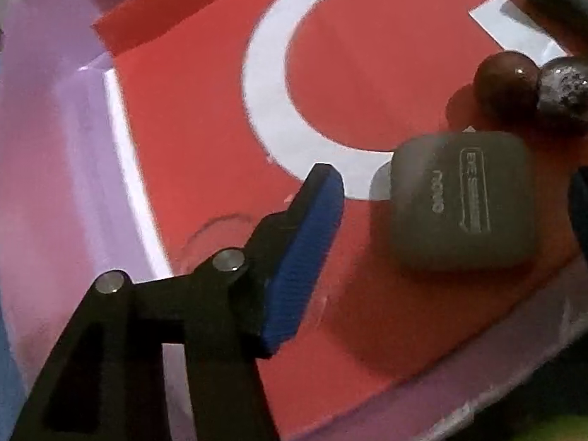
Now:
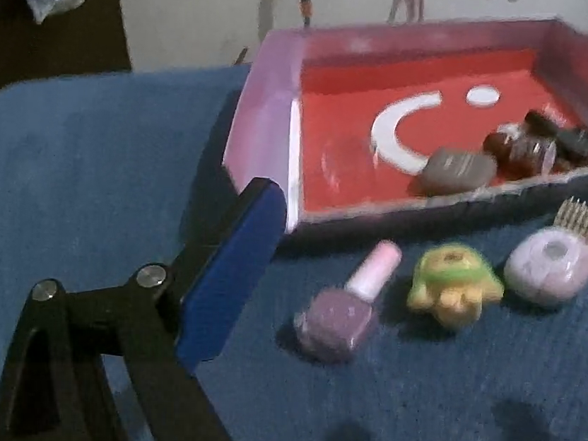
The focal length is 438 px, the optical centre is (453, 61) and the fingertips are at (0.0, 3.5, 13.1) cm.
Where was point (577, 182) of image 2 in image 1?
out of view
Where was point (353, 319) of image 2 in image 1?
out of view
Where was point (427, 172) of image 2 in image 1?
[405, 226]
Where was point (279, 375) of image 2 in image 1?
out of view
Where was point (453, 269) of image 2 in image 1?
out of view
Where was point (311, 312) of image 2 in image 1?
out of view
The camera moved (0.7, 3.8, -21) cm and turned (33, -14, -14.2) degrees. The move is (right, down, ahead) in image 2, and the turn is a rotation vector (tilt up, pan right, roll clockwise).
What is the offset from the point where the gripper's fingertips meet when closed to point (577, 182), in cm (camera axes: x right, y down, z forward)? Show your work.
Same point in image 1: out of view, so can't triangulate
Estimated depth ≈ 27.0 cm
Right of the camera ≈ 8.1 cm
Down from the camera ≈ 7.9 cm
Offset = (right, down, depth) − fingertips = (8.1, 7.9, 27.0) − (0.0, 3.5, 13.1) = (8.1, 4.4, 13.9) cm
Between the fingers? no
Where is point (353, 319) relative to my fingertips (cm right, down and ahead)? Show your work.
Same point in image 1: out of view, so can't triangulate
Estimated depth ≈ 17.8 cm
Right of the camera ≈ -4.7 cm
Down from the camera ≈ 12.2 cm
Offset = (right, down, depth) − fingertips = (-4.7, 12.2, 17.8) − (0.0, 3.5, 13.1) = (-4.7, 8.7, 4.7) cm
Between the fingers? no
